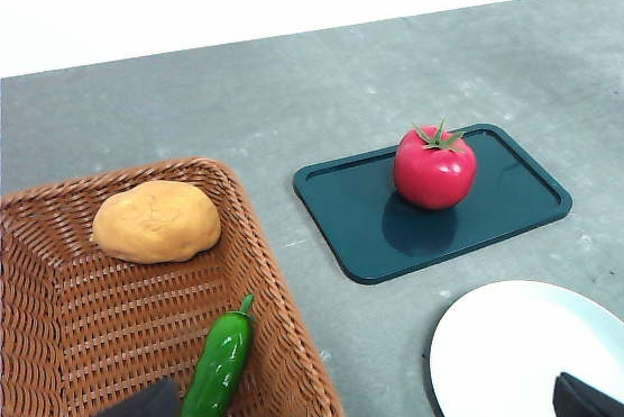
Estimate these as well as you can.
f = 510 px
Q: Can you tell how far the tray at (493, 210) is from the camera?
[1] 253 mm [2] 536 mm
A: 2
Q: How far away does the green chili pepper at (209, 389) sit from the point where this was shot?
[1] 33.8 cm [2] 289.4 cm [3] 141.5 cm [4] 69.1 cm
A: 1
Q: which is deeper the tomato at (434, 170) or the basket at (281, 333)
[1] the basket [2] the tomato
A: 2
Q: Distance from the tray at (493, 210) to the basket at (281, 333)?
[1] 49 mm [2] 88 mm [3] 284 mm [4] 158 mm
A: 3
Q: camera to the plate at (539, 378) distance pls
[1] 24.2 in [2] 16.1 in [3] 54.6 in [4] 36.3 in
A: 2
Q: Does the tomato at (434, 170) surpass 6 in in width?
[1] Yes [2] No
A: 2
